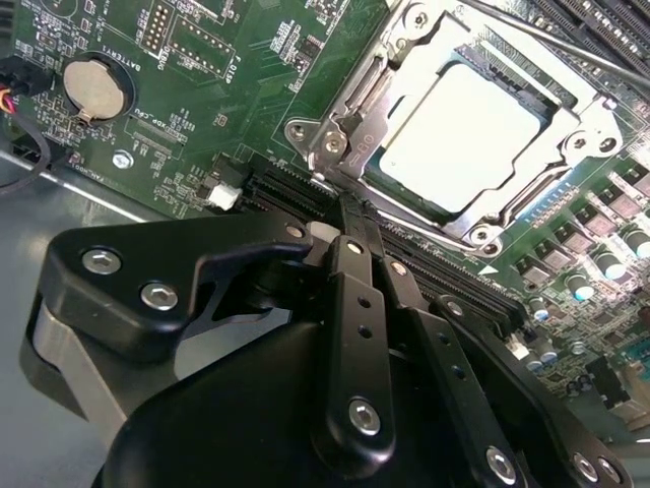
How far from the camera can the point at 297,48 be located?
128mm

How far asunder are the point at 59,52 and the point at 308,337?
0.129 metres

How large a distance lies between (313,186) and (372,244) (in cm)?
4.0

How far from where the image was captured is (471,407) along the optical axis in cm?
7.5

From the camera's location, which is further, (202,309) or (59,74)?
(59,74)

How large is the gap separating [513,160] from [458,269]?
0.056 metres

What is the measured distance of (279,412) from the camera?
0.213 ft

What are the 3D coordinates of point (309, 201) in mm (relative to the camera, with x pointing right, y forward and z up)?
(-5, 159, 16)

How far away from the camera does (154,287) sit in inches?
2.80

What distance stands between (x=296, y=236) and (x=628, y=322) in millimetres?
179

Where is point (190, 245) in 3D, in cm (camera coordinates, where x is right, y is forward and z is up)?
(-2.8, 8.6, -0.1)

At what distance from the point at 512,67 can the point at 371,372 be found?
0.350 ft

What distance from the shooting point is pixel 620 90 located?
0.424ft

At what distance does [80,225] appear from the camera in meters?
0.148

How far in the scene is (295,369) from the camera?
74mm

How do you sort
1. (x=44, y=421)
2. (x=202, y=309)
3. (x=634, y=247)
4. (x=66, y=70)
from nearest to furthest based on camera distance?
(x=202, y=309), (x=66, y=70), (x=634, y=247), (x=44, y=421)

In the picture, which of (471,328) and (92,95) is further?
(92,95)

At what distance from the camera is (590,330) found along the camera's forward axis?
196mm

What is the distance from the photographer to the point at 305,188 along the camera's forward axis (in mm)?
156

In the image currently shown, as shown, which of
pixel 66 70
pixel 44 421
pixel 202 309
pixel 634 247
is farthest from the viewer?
pixel 44 421

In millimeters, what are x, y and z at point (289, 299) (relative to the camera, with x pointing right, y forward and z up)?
(-9, 111, -16)

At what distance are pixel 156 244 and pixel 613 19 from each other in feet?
0.460

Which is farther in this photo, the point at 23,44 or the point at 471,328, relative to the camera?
the point at 23,44
